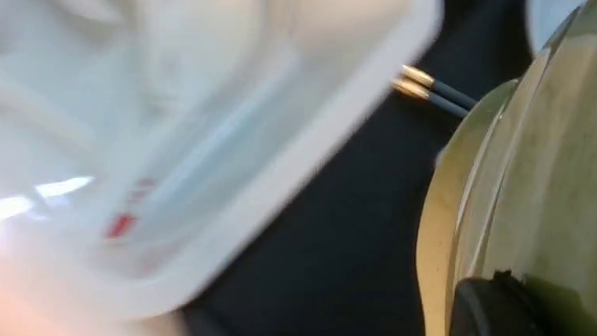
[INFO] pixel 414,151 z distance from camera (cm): 44.0
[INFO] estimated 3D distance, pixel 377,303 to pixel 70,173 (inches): 7.4
